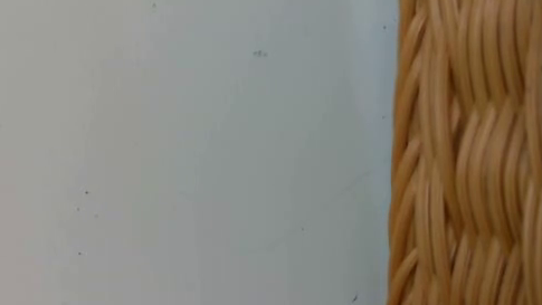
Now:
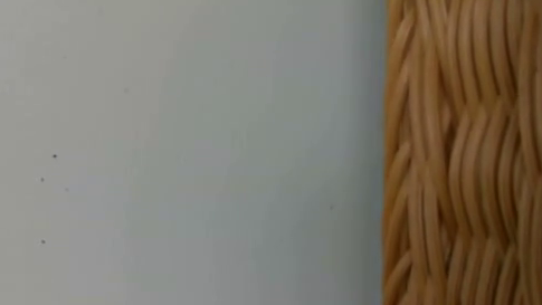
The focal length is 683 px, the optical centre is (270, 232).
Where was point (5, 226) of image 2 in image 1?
[63, 236]
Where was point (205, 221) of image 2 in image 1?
[209, 234]
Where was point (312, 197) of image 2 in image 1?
[295, 216]
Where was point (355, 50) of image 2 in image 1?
[325, 104]
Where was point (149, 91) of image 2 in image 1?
[164, 139]
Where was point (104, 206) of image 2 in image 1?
[133, 222]
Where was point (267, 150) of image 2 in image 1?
[257, 180]
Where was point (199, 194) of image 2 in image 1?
[204, 214]
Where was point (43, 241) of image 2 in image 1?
[89, 248]
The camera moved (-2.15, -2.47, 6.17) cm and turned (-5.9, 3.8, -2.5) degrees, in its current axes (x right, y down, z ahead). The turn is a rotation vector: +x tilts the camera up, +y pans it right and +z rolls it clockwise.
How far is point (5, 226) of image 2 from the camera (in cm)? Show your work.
Same point in image 1: (63, 236)
Lens distortion: small
With the camera's turn undone = (63, 236) rotated by (5.9, -3.8, 2.5) degrees = (13, 154)
Shift in y = 154 − 226 = -72 px
Pixels from centre = 154 − 232 = -78 px
Depth = (focal length × move down − pixels from centre × move ahead) / shift = (683 × (-2.47) − (-78) × 6.17) / (-72) = (-1687.01 − (-481.26)) / (-72) = -1205.75 / (-72) = 16.7 cm
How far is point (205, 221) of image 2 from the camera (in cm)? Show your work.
Same point in image 1: (209, 234)
Lens distortion: small
With the camera's turn undone = (209, 234) rotated by (5.9, -3.8, 2.5) degrees = (164, 159)
Shift in y = 159 − 221 = -62 px
Pixels from centre = 159 − 232 = -73 px
Depth = (focal length × move down − pixels from centre × move ahead) / shift = (683 × (-2.47) − (-73) × 6.17) / (-62) = (-1687.01 − (-450.41)) / (-62) = -1236.6 / (-62) = 19.9 cm
